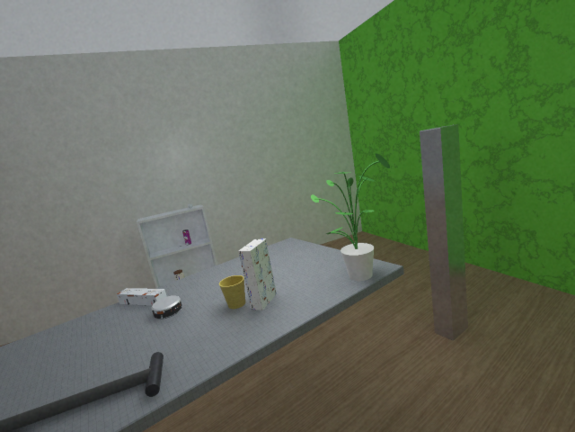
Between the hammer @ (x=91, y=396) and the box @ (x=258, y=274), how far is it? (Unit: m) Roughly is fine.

approximately 0.44 m

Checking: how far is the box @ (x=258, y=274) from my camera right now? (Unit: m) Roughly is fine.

approximately 0.84 m

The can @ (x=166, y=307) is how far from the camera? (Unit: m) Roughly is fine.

approximately 0.89 m

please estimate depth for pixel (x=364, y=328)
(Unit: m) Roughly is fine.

approximately 2.15 m

